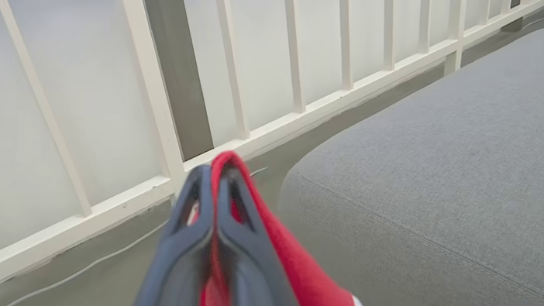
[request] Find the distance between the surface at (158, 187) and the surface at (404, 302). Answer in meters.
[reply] 0.501
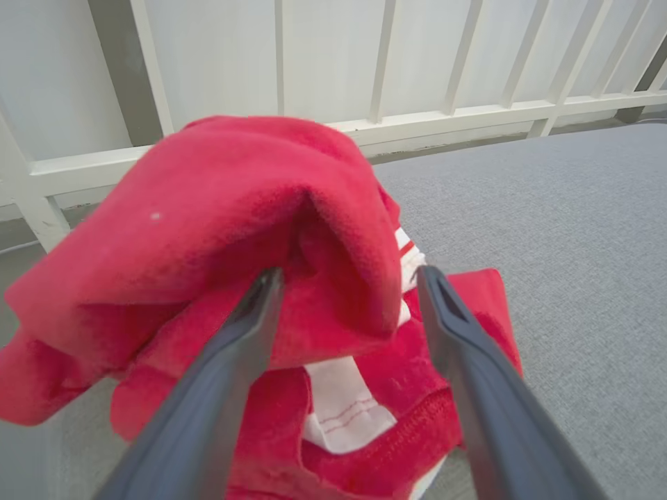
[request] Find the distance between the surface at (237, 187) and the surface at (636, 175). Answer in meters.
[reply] 0.470
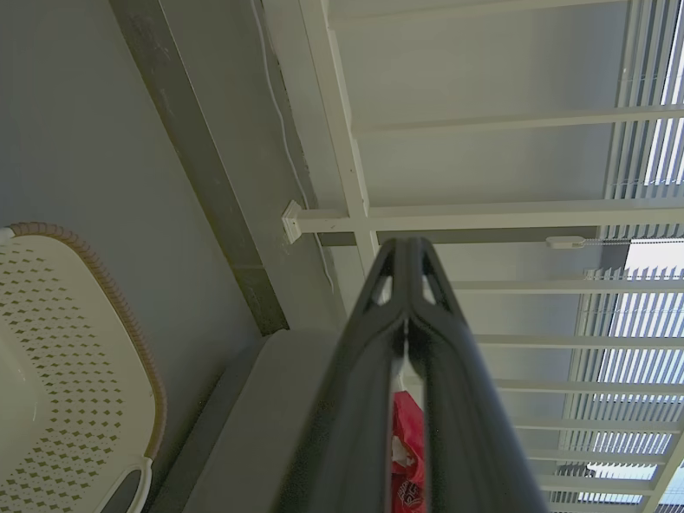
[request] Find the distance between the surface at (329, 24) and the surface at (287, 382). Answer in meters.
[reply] 0.584
